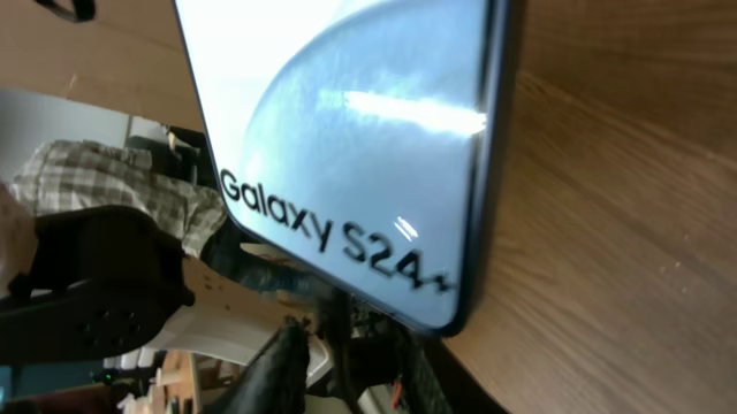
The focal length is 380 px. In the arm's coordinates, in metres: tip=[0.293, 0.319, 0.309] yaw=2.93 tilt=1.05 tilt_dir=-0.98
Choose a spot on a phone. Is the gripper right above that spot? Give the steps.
Phone: at (354, 87)
Going straight down, the gripper lands at: (690, 307)
Offset right in the image ~ 0.035 m, after correcting for the viewing angle (in raw pixels, the point is left of the landing spot)
Offset up in the image ~ 0.044 m
Image right, in the arm's axes = (cos(yaw), sin(yaw)) = (cos(2.93), sin(2.93)) = (-0.978, 0.210)
Image up, in the arm's axes = (-sin(yaw), cos(yaw)) = (-0.210, -0.978)
Move = offset right * image right + offset up * image up = 0.035 * (-0.978, 0.210) + 0.044 * (-0.210, -0.978) = (-0.043, -0.036) m
Target = tip + move = (0.293, 0.319) + (-0.043, -0.036) = (0.250, 0.283) m
Length of the move = sqrt((-0.043)**2 + (-0.036)**2) = 0.056 m
Lined up (within 0.02 m)? 0.056 >= 0.02, so no
